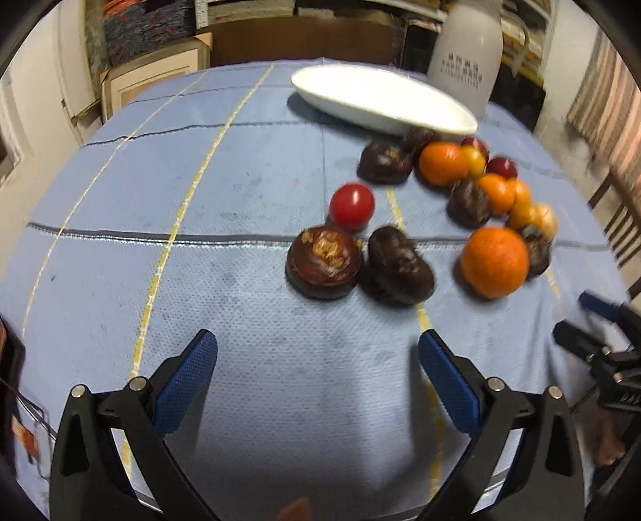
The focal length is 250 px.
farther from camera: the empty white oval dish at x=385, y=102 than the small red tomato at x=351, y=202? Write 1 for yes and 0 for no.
1
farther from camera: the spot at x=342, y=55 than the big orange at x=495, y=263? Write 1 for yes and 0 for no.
1
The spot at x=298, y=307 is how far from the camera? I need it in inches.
Approx. 5.0 in.
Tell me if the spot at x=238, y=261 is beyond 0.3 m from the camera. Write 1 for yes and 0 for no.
0
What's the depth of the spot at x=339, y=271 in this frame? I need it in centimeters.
Approx. 11.9 cm.
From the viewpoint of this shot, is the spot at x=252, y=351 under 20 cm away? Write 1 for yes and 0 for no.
1
